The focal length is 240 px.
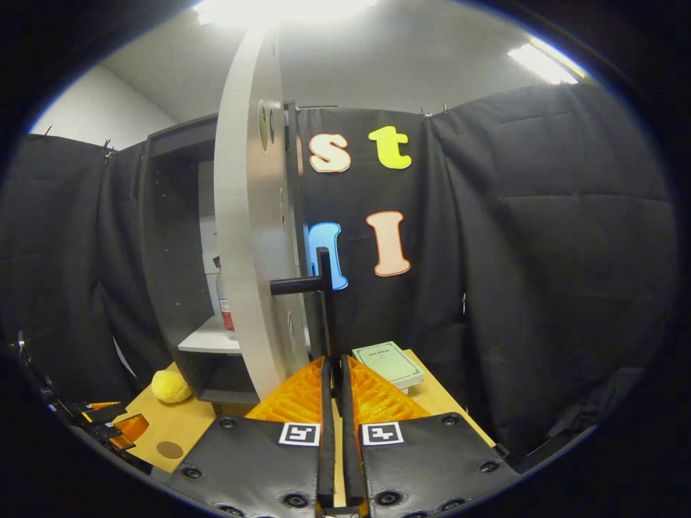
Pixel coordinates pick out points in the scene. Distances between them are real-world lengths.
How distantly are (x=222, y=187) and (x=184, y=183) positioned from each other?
677mm

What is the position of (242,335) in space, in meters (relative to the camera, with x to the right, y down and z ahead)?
(-0.052, 0.044, 0.103)

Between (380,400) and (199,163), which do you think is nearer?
(380,400)

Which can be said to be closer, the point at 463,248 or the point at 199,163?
the point at 199,163

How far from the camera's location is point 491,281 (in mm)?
760

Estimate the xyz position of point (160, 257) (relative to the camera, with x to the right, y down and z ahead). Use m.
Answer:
(-0.448, -0.008, 0.425)

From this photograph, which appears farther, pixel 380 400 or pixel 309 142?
pixel 309 142

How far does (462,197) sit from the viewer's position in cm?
85.7

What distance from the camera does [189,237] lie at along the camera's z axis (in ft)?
1.924

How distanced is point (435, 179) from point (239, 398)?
1.147 metres

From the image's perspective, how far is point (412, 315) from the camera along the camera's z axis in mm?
933

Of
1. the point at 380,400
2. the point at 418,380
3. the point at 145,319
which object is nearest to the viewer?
the point at 380,400

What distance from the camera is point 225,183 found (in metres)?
0.096

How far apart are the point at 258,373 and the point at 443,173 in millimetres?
1067

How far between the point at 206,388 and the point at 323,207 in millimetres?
795

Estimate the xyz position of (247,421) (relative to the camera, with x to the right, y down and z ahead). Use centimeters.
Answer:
(-3.3, 6.5, 5.6)

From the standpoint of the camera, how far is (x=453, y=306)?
2.914ft

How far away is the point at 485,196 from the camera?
763 millimetres

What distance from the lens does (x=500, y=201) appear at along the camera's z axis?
70.6 centimetres

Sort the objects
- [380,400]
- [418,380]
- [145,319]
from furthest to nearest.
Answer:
[145,319] > [418,380] > [380,400]

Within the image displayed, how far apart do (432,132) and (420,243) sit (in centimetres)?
65.6

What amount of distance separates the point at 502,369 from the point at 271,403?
3.240 ft

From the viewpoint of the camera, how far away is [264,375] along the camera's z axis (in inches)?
4.17
